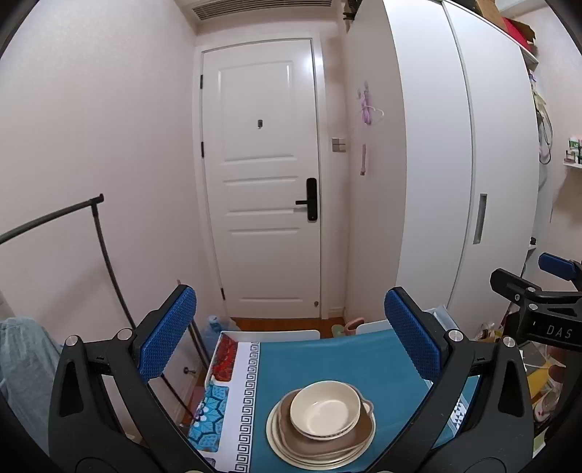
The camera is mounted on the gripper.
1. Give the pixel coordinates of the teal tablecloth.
column 327, row 359
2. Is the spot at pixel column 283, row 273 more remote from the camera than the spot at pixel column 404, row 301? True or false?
True
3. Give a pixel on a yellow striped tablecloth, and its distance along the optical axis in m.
I'd need a view that shows the yellow striped tablecloth, and this one doesn't.
